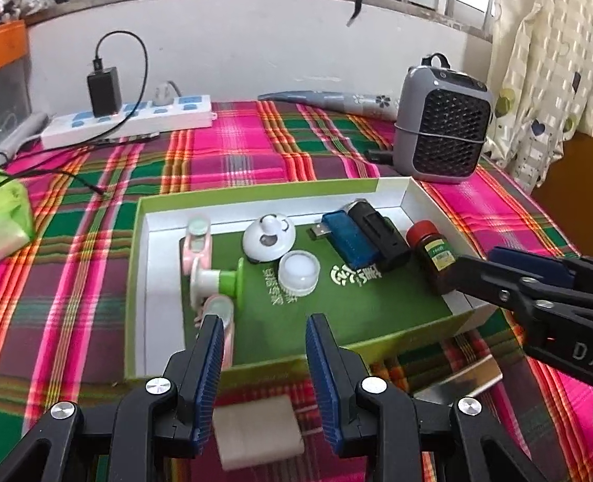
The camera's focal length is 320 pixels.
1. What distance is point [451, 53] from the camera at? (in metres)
about 0.634 m
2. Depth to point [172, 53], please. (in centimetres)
about 51.6 cm
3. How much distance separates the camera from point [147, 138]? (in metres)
about 0.367 m
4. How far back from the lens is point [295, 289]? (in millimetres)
about 210 mm
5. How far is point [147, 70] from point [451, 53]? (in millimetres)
about 694 mm
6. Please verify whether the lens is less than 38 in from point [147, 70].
yes
